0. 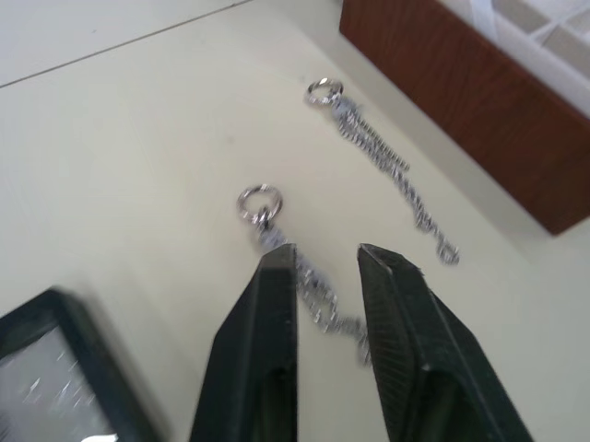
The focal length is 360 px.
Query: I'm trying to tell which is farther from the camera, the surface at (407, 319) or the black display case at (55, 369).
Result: The black display case at (55, 369) is the farther one.
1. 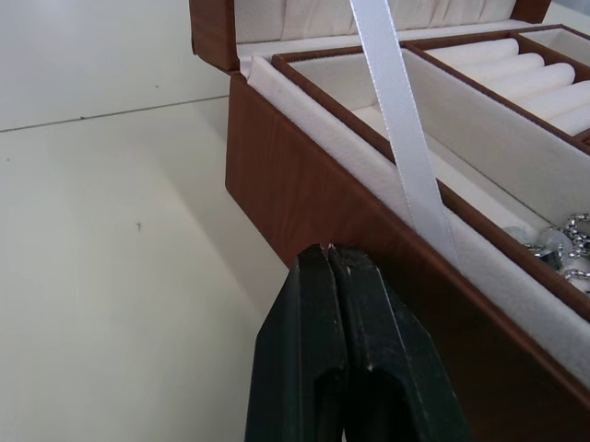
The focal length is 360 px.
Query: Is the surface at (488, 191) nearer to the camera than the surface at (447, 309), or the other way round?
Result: Going with the surface at (447, 309).
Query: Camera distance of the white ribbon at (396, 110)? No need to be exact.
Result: I'd estimate 8 cm.
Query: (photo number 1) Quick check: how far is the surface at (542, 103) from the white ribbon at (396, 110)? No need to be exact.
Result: About 10 cm, straight-line.
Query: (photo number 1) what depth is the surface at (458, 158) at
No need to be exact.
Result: Approximately 14 cm.
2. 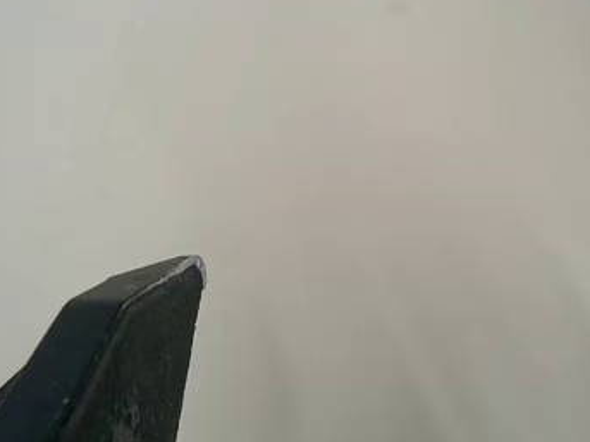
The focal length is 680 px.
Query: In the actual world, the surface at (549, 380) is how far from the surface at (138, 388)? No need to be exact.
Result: It comes to 10 cm.
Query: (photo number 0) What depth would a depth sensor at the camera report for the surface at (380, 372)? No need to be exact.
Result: 8 cm from the camera.
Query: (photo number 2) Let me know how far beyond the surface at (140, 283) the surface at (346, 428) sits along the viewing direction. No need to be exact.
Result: By about 6 cm.
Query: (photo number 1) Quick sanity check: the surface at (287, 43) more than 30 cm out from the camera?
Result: nope
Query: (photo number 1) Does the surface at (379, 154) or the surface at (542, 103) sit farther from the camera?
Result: The surface at (542, 103) is farther.
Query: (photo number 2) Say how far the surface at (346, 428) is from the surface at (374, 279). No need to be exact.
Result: That's roughly 4 cm.
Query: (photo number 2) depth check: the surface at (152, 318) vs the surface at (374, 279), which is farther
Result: The surface at (374, 279), I'd say.
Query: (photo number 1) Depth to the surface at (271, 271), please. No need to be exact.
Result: 13 cm or so.
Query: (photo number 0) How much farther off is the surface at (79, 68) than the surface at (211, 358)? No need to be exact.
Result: Estimated 14 cm.
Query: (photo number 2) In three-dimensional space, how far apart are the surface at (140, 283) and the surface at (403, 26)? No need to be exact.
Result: I'd say 15 cm.
